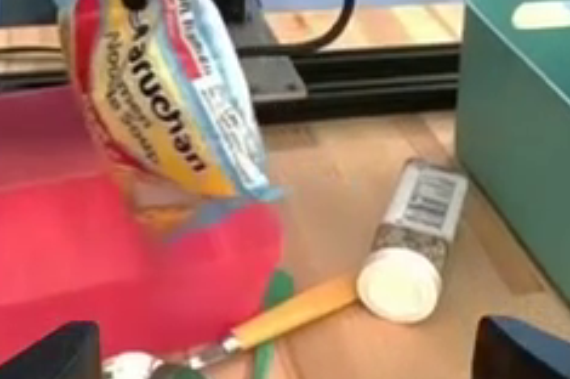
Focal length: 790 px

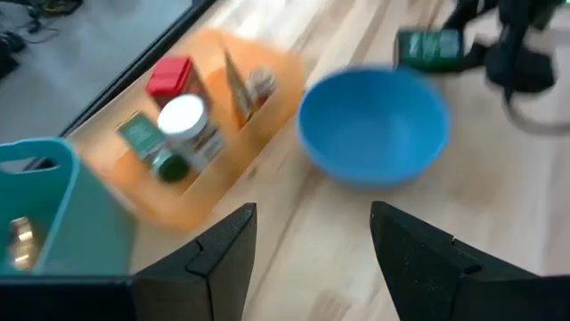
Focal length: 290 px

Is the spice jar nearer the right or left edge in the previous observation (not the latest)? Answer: Right
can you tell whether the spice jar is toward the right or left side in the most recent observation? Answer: Left
